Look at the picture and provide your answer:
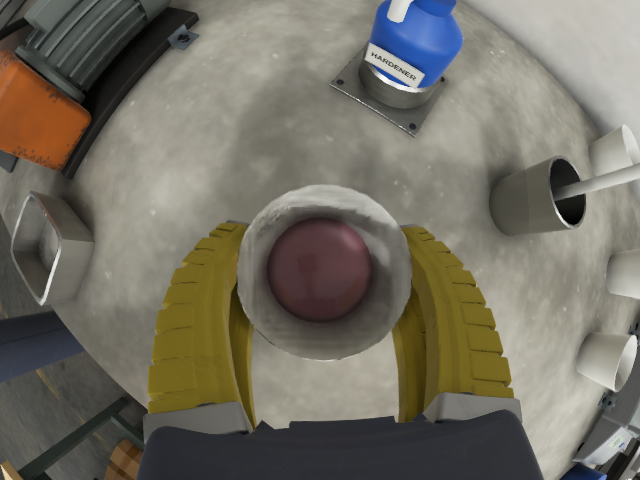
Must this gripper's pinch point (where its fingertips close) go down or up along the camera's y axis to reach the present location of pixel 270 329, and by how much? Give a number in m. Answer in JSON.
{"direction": "down", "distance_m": 0.031}

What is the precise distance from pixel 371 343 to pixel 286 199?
7.6 cm

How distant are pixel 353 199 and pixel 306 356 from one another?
76mm

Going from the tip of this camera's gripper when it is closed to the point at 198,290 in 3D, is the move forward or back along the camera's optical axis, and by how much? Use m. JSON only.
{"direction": "back", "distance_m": 0.060}

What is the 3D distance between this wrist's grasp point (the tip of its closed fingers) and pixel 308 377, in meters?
0.132

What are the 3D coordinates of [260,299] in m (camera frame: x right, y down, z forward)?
(-0.031, 0.031, 0.136)

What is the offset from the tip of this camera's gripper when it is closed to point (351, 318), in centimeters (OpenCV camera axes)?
(1.8, 3.6, 0.9)

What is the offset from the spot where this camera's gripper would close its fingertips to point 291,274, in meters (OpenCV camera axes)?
(-0.019, 0.010, 0.018)

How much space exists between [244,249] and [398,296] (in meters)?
0.076

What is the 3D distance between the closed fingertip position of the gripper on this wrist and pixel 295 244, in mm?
27

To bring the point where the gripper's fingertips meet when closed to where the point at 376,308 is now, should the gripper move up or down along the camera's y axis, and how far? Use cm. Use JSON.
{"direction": "down", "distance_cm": 2.6}

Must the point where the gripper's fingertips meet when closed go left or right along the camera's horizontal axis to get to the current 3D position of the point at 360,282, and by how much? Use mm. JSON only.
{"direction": "right", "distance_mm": 24}

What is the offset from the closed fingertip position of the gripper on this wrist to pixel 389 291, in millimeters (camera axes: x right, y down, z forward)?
(35, 16, -11)

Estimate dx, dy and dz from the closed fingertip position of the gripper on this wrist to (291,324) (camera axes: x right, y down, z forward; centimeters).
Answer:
(-1.7, 3.6, 0.0)

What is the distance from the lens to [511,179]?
0.673 feet

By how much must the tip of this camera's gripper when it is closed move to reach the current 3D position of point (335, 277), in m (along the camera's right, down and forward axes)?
(0.008, 0.012, 0.019)

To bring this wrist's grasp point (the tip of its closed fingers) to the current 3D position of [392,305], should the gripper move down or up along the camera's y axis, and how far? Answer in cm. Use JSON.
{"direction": "down", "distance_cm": 2.1}

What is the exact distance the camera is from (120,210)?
8.61 inches

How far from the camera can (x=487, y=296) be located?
9.02 inches

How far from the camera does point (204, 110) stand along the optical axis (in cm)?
23.0
